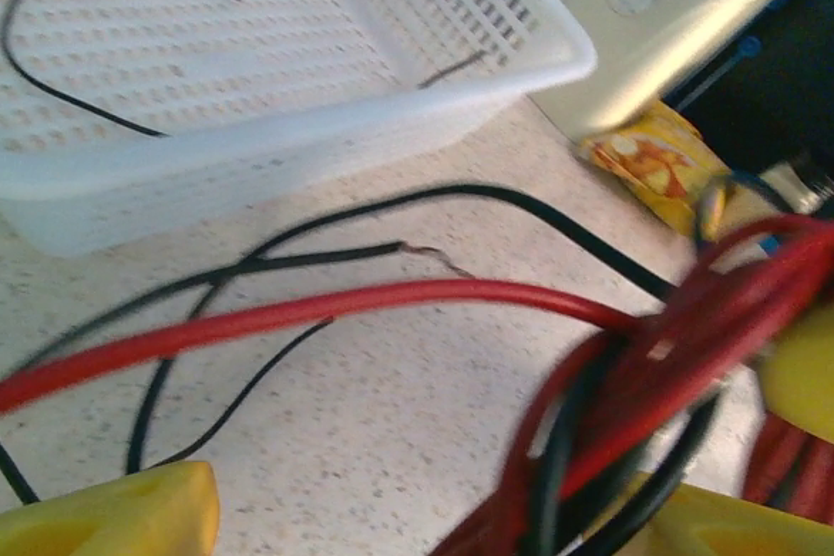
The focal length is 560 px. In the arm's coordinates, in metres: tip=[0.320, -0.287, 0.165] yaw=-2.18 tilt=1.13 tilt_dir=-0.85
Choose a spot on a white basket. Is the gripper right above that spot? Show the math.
White basket: at (283, 88)
Going straight down, the gripper lands at: (397, 494)
Gap right in the image ~ -0.014 m
Gap up in the image ~ 0.273 m
Image right, in the arm's axes = (cos(yaw), sin(yaw)) = (cos(-2.18), sin(-2.18)) = (-0.572, -0.820)
Image up, in the arm's axes = (-sin(yaw), cos(yaw)) = (0.820, -0.572)
Move = gap right * image right + gap up * image up = -0.014 * (-0.572, -0.820) + 0.273 * (0.820, -0.572) = (0.232, -0.145) m
Goal = tip + move = (0.320, -0.287) + (0.232, -0.145) = (0.552, -0.432) m
Distance to move = sqrt(0.232**2 + (-0.145)**2) = 0.274 m
Lined up (within 0.02 m)? 0.274 >= 0.02, so no
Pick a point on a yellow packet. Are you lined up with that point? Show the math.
Yellow packet: at (663, 159)
Going straight down, the gripper lands at: (397, 494)
Gap right in the image ~ 0.287 m
Gap up in the image ~ 0.319 m
Image right, in the arm's axes = (cos(yaw), sin(yaw)) = (cos(-2.18), sin(-2.18)) = (-0.572, -0.820)
Image up, in the arm's axes = (-sin(yaw), cos(yaw)) = (0.820, -0.572)
Move = gap right * image right + gap up * image up = 0.287 * (-0.572, -0.820) + 0.319 * (0.820, -0.572) = (0.097, -0.418) m
Goal = tip + move = (0.320, -0.287) + (0.097, -0.418) = (0.417, -0.705) m
Distance to move = sqrt(0.097**2 + (-0.418)**2) = 0.429 m
Lined up (within 0.02 m)? 0.429 >= 0.02, so no
